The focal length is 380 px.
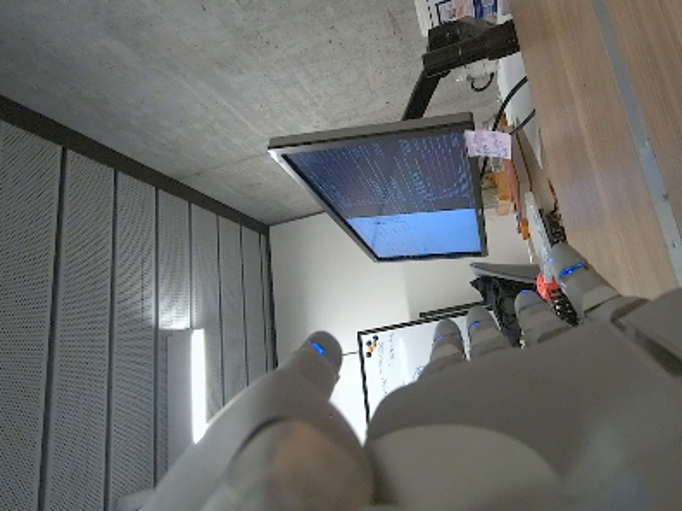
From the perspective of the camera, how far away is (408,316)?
223.2 centimetres

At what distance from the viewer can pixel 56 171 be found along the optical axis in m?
1.620

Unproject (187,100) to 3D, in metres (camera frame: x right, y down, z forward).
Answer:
(-0.541, -0.524, 1.557)

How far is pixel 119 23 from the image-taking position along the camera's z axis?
1.242m

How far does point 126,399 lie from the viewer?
5.429 ft

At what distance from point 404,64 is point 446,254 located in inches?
27.92

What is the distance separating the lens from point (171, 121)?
1672 mm

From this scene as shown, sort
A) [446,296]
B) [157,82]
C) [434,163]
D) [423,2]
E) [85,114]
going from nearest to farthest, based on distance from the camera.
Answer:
[434,163], [423,2], [157,82], [85,114], [446,296]

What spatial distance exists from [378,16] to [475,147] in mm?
781

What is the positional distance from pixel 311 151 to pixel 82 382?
1.298 m

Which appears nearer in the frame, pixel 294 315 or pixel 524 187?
pixel 524 187

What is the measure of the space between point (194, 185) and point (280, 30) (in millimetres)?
1115

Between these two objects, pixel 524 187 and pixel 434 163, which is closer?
pixel 434 163

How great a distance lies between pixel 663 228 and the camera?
187 millimetres

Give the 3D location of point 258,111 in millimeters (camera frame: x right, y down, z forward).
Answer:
(-308, -528, 1622)

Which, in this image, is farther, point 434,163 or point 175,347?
point 175,347

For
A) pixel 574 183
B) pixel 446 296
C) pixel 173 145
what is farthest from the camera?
pixel 446 296

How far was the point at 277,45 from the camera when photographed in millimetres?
1310

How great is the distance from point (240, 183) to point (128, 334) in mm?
842

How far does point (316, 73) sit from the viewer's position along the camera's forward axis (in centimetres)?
142.9

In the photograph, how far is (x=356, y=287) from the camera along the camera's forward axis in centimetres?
240.4

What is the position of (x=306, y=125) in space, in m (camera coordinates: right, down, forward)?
(-0.130, -0.518, 1.719)

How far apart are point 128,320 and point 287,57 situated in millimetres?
1135
